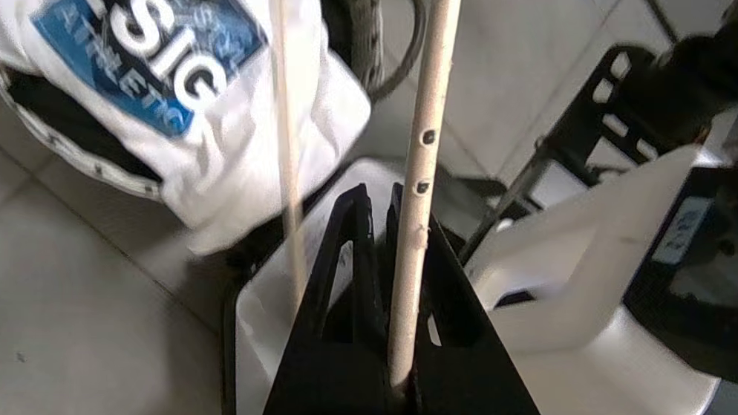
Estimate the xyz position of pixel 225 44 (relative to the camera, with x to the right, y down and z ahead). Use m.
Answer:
(-0.121, -0.138, 0.403)

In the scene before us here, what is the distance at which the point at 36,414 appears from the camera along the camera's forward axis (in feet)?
2.063

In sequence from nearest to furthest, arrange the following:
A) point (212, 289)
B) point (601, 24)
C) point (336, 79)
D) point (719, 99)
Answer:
1. point (336, 79)
2. point (719, 99)
3. point (212, 289)
4. point (601, 24)

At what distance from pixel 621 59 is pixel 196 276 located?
0.770 m

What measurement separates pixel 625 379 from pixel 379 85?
0.365 m

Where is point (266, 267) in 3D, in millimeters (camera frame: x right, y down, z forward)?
(-118, 69, 548)

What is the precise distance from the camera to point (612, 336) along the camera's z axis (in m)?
0.229

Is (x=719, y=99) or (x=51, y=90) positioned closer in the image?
(x=51, y=90)

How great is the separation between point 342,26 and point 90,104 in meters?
0.265

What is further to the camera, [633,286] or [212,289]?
[212,289]

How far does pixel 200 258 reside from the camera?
29.69 inches

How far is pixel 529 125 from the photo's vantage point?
3.788 ft

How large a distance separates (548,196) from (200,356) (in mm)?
569

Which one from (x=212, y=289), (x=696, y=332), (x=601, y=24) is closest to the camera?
(x=696, y=332)

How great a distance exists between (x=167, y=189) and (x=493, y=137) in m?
0.826

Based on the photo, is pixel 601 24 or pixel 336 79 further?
pixel 601 24

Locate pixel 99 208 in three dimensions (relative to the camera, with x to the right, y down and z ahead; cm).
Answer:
(-39.6, 0.2, 68.2)

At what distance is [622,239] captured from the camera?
0.905ft

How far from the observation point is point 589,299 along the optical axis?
255mm

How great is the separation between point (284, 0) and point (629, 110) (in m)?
0.503

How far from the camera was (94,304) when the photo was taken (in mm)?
673

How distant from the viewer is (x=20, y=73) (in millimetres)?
362

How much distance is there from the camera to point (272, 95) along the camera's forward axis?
1.405 feet
